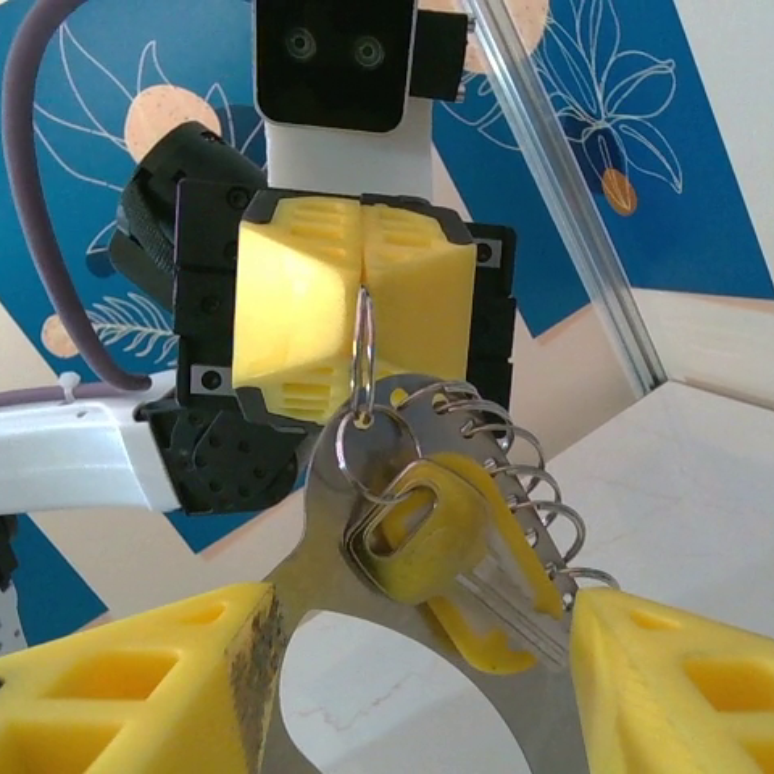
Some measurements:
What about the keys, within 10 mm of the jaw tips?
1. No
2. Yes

1.

